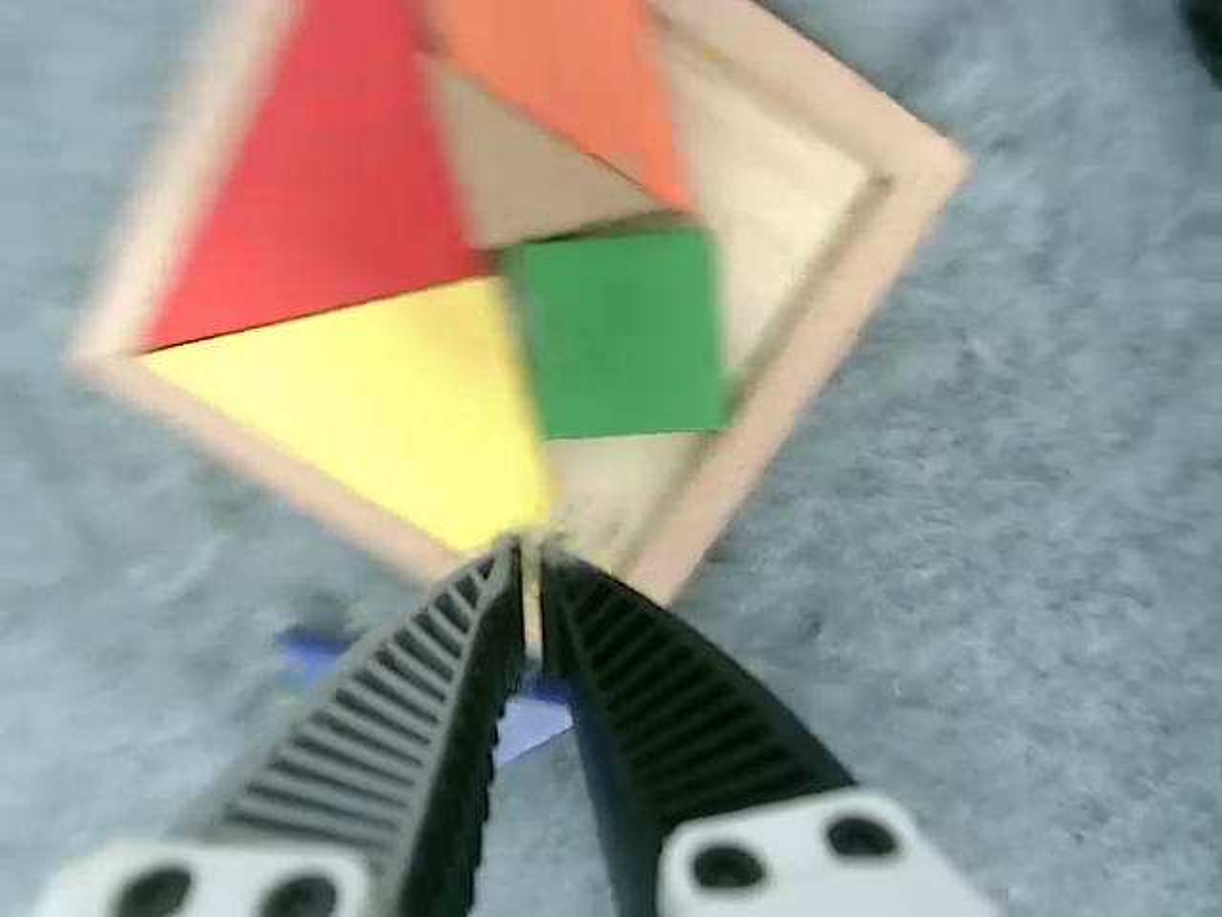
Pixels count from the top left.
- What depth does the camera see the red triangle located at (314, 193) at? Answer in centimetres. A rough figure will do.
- around 14cm
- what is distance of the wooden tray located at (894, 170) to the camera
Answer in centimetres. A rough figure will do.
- around 14cm
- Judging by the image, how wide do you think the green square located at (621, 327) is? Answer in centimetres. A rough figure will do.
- around 3cm
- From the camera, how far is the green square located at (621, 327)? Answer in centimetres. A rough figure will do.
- around 14cm
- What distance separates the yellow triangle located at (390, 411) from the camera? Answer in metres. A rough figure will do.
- around 0.15m
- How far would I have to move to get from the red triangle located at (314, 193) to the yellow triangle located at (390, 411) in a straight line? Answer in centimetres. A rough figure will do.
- around 4cm
